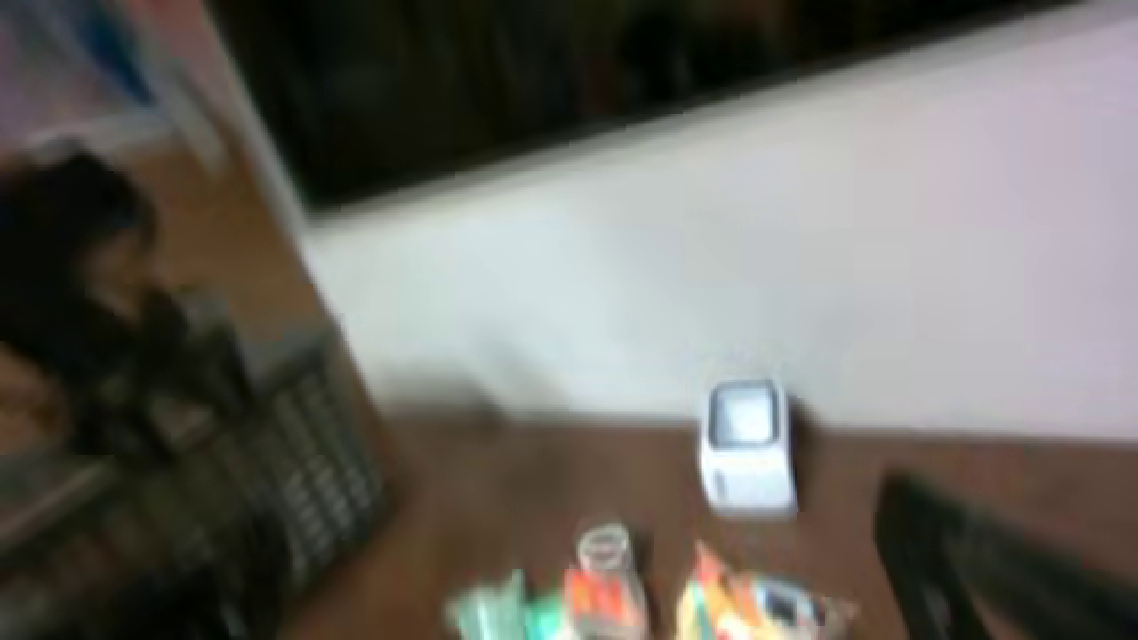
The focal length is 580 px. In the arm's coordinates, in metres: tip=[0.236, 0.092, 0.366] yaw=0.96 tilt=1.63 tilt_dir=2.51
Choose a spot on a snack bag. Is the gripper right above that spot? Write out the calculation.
Snack bag: at (737, 605)
Spot straight below the gripper: below the image
Gap right in the image: about 0.033 m
Gap up in the image: about 0.263 m
Image right, in the arm's axes = (cos(yaw), sin(yaw)) = (cos(0.96), sin(0.96)) = (0.574, 0.819)
Image up, in the arm's axes = (-sin(yaw), cos(yaw)) = (-0.819, 0.574)
Move = gap right * image right + gap up * image up = 0.033 * (0.574, 0.819) + 0.263 * (-0.819, 0.574) = (-0.196, 0.178) m
Target = tip + move = (0.236, 0.092) + (-0.196, 0.178) = (0.040, 0.270) m
Length of the move = sqrt((-0.196)^2 + 0.178^2) = 0.265 m
Lined up (within 0.02 m)? 0.265 >= 0.02, so no
